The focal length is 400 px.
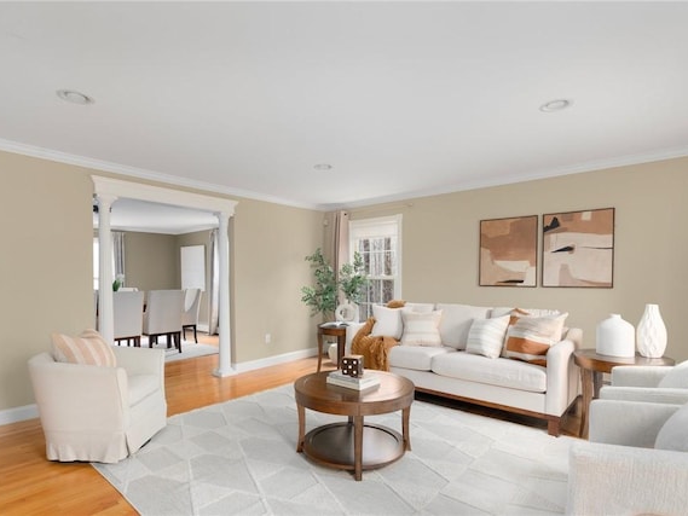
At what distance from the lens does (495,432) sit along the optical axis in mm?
3154

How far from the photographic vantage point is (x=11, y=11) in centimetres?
165

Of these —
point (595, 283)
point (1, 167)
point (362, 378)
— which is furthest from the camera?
point (595, 283)

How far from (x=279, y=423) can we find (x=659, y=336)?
3.03 metres

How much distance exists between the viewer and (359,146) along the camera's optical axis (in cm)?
351

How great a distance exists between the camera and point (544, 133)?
3235 millimetres

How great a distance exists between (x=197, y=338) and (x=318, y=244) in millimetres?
3416

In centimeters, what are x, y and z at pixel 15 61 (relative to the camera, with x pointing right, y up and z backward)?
(-173, 104, -204)

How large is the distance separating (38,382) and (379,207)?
4494mm

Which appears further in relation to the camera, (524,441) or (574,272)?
(574,272)

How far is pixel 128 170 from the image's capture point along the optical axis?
407 centimetres

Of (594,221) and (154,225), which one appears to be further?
(154,225)

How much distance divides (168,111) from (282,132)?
834mm

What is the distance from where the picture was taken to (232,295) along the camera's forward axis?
5100mm

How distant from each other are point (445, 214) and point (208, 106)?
11.3ft

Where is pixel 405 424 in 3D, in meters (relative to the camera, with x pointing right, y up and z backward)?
(0.43, -1.17, -2.77)

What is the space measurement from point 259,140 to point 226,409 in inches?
96.4

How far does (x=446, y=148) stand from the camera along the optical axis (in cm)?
359

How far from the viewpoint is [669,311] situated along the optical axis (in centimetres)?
373

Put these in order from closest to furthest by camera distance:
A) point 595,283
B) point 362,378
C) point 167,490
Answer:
point 167,490 → point 362,378 → point 595,283

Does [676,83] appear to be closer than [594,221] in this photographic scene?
Yes

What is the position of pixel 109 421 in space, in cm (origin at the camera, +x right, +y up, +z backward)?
(-154, -107, -255)

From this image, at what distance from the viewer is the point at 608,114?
287cm
